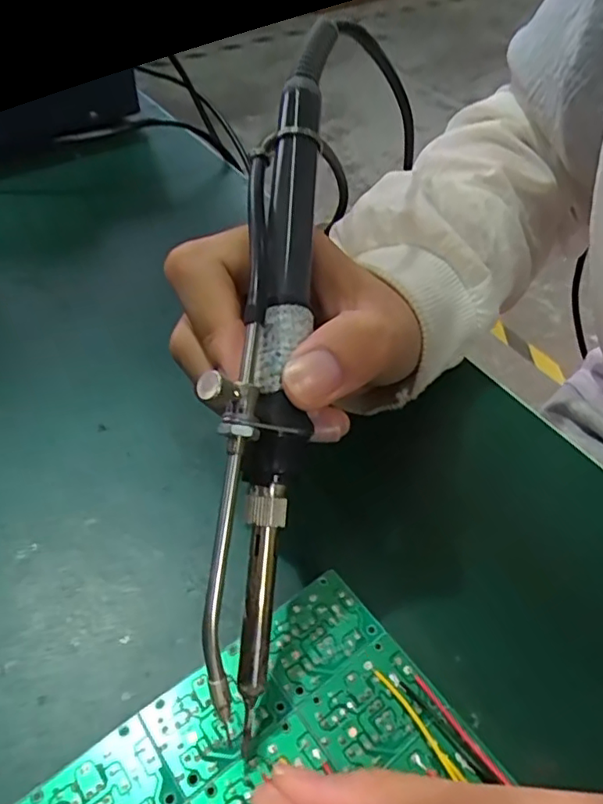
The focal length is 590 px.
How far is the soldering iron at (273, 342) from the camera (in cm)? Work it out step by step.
Edge pixels: (329, 18), (226, 732)
Actual size parallel to the image plane ≈ 19.9 cm
Size in pixels = √((329 - 226)² + (732 - 18)²) = 721 px
Distance from the camera = focal length · actual size / size in pixels = 590 · 19.9 / 721 = 16.3 cm
